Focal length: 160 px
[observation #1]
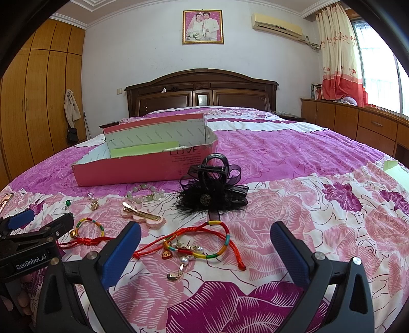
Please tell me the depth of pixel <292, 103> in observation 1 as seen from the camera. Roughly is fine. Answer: Around 1.9 m
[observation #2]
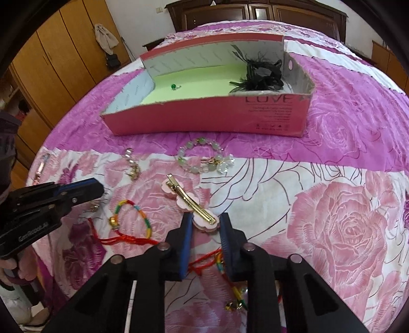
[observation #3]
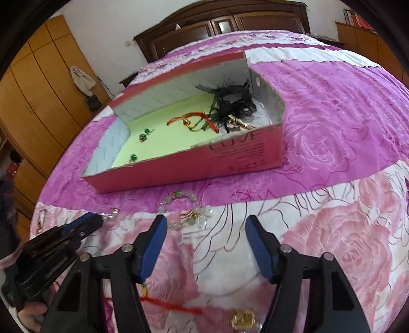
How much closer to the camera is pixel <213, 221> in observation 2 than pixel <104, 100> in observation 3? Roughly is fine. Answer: 1.7 m
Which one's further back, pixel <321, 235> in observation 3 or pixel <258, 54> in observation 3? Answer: Pixel <258, 54> in observation 3
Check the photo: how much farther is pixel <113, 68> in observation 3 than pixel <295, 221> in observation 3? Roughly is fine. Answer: Around 1.4 m
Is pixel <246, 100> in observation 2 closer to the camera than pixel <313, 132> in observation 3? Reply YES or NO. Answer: YES
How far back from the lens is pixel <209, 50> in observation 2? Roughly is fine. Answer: Around 0.2 m
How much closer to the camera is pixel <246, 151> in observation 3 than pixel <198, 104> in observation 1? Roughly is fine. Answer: 1.7 m
